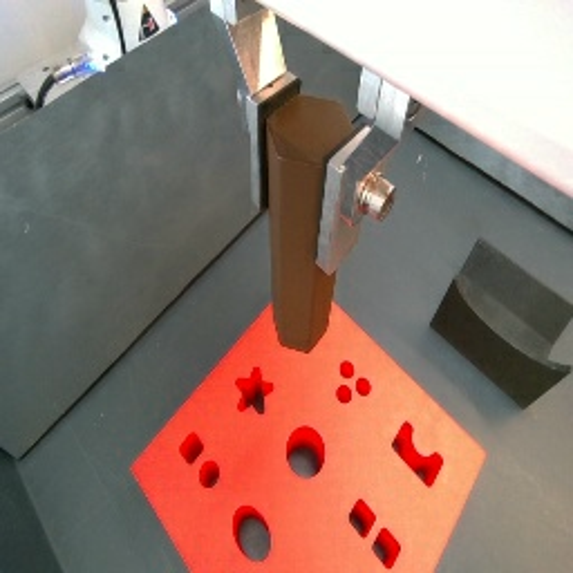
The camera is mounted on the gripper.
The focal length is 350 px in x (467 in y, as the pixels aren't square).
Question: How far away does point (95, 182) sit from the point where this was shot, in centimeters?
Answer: Around 38.2 centimeters.

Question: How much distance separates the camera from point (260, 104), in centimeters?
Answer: Depth: 12.9 centimeters.

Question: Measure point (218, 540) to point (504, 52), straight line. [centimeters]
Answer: Around 31.0 centimeters.

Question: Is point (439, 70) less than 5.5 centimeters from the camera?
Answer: no

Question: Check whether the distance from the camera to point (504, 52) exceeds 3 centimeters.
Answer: yes

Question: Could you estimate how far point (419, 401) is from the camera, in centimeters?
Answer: 33.9 centimeters, roughly.

